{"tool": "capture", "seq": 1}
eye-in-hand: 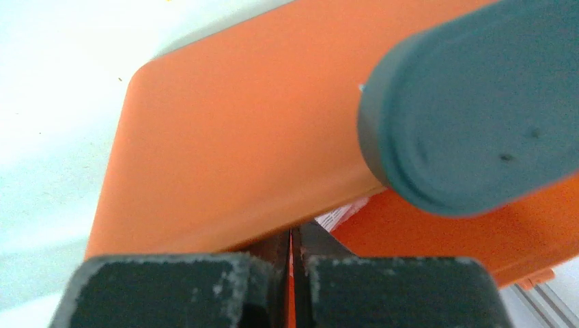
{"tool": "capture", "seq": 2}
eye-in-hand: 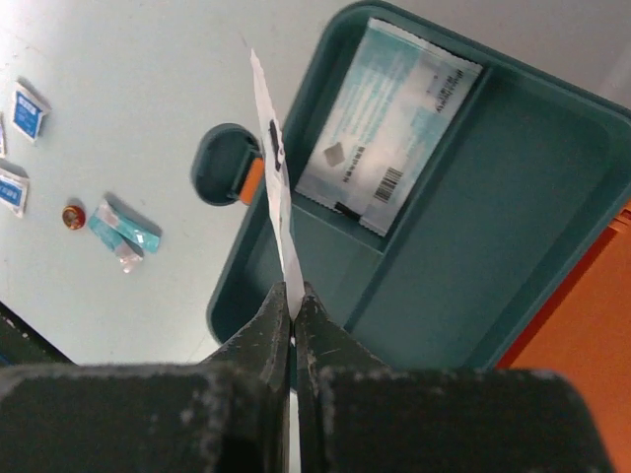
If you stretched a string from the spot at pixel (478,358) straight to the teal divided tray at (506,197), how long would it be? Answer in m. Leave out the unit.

0.089

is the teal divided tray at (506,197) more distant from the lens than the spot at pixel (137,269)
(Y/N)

N

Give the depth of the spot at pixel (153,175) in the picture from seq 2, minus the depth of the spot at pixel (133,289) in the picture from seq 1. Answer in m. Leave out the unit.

0.371

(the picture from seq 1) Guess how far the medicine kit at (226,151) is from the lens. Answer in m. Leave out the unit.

0.082

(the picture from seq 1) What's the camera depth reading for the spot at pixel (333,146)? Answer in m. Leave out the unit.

0.074

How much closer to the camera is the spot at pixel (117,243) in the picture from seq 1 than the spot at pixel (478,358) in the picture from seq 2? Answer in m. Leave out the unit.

0.167

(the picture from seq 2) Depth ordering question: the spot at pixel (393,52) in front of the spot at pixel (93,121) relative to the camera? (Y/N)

Y

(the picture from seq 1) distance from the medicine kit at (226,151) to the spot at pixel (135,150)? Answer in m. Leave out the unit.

0.033

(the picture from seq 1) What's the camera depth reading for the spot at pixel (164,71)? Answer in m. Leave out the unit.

0.126

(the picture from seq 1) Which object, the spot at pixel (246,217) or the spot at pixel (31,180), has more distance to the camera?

spot at pixel (31,180)

